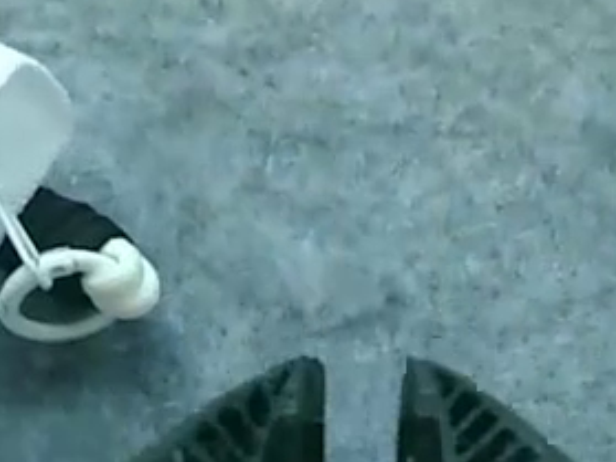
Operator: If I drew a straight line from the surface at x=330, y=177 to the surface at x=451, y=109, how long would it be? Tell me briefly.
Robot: Approximately 2.9 cm.
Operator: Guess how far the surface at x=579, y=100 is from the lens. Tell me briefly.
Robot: Somewhere near 20.2 cm.
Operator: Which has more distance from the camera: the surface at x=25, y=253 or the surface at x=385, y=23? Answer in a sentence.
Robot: It would be the surface at x=385, y=23.
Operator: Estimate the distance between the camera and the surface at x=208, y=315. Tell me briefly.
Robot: About 19.2 cm from the camera.
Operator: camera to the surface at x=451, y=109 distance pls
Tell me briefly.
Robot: Looks like 20.3 cm.
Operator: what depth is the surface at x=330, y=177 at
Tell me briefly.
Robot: Close to 20.0 cm.
